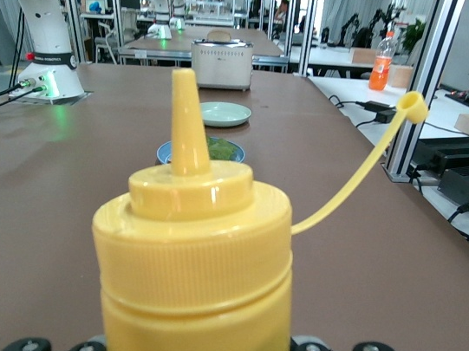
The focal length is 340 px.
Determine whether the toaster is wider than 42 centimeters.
No.
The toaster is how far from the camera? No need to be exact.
It's 133 centimeters away.
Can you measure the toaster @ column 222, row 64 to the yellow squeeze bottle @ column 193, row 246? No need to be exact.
About 137 centimeters apart.
